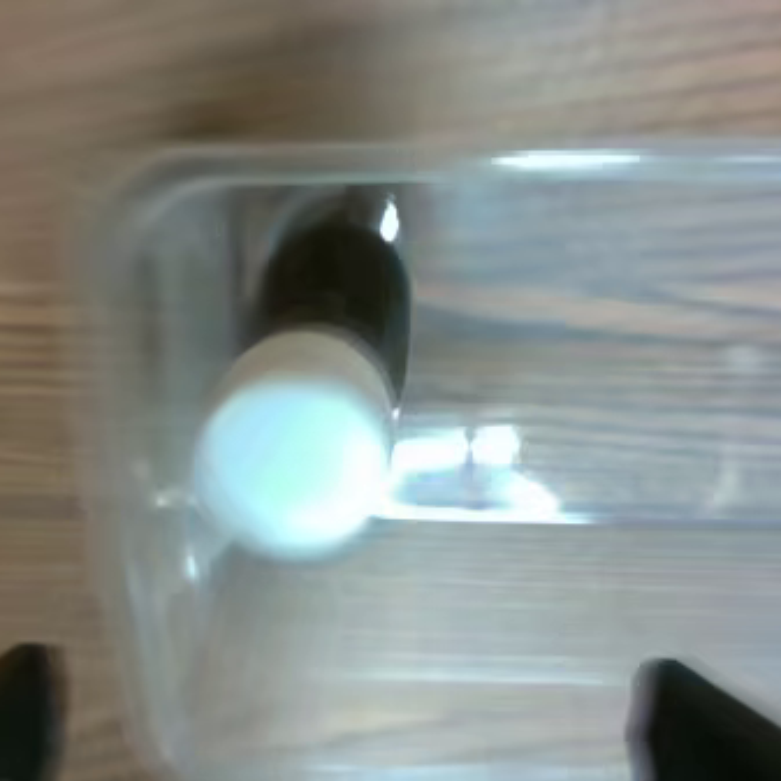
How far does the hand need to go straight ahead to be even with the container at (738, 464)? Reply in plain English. Looks like 13.7 cm.
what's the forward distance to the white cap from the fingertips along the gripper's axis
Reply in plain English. Around 5.5 cm forward.
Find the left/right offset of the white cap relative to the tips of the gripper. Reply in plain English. About 0.8 cm to the left, I think.
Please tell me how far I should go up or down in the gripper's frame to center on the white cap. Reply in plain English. Shift 0.9 cm up to line up.
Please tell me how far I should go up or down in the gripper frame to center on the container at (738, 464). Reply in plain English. It's 4.5 cm down in the gripper's frame.
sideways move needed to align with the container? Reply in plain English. 12.5 cm to the right.
